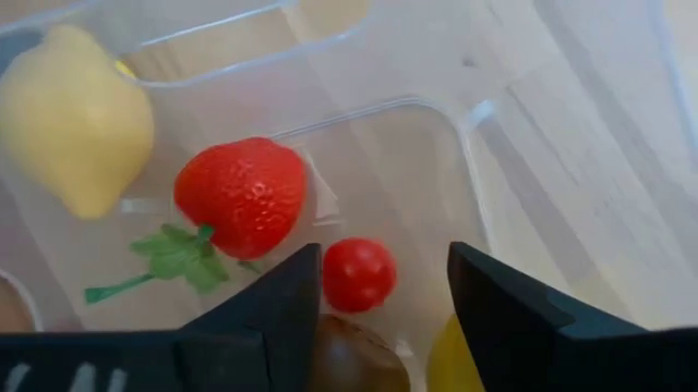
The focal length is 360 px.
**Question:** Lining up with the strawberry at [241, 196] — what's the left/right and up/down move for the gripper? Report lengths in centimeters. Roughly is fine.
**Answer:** Left by 5 cm, then up by 2 cm.

